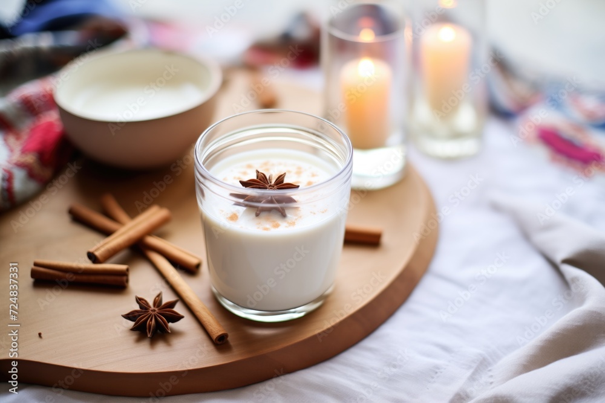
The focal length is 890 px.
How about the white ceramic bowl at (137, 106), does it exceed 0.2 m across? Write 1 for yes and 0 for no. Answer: 0
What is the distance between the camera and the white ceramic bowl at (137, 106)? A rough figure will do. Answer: 58 cm.
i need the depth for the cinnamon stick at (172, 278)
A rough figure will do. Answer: 50 cm.
